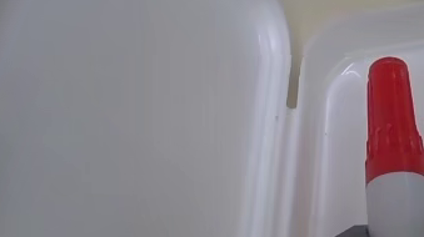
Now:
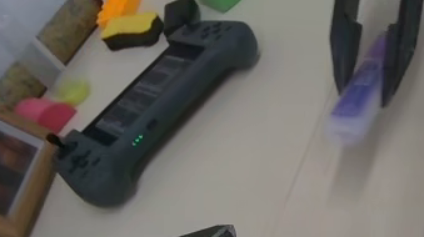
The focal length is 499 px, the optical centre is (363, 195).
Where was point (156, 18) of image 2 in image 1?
out of view
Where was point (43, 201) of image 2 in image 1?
out of view
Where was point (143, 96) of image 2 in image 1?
out of view
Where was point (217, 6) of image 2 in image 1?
out of view
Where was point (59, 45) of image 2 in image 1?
out of view
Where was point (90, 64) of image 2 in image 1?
out of view
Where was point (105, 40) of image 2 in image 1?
out of view
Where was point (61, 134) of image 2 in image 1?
out of view
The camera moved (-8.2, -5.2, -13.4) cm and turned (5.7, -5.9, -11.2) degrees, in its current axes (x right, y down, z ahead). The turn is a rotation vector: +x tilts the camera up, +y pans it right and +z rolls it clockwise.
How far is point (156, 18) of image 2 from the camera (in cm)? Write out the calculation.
Same point in image 1: out of view, so can't triangulate
Depth by eye ≈ 58.9 cm
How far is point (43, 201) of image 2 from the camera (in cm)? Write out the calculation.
Same point in image 1: out of view, so can't triangulate
Depth by eye ≈ 48.3 cm
